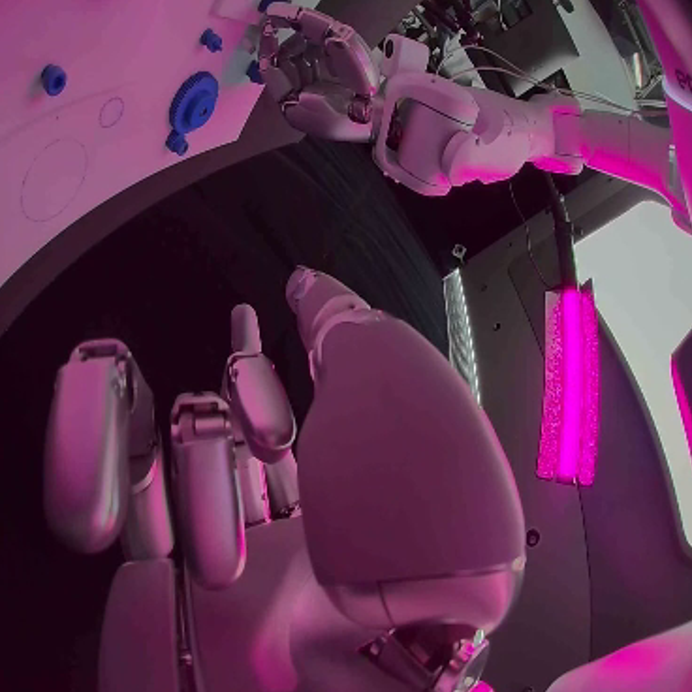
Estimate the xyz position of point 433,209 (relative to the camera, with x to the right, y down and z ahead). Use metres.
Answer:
(0.987, -1.207, 2.589)

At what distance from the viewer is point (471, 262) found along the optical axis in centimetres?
282.1

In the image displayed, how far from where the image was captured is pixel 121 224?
0.664 feet

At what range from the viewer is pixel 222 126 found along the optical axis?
276 mm

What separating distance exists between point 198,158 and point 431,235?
9.361 feet

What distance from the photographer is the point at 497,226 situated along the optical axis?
255.6 cm

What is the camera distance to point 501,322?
2.023 metres

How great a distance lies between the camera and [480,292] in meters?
2.423

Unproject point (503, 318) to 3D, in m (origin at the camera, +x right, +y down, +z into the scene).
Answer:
(1.401, -0.208, 2.025)

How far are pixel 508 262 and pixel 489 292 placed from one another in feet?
1.269

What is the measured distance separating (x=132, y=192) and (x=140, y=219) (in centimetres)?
2.9

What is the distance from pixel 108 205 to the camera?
177 mm

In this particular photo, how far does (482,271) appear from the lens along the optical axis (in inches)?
101.44

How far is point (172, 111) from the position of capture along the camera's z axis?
16.7 centimetres

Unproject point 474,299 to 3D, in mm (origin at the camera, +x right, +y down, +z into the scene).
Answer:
(1337, -390, 2437)
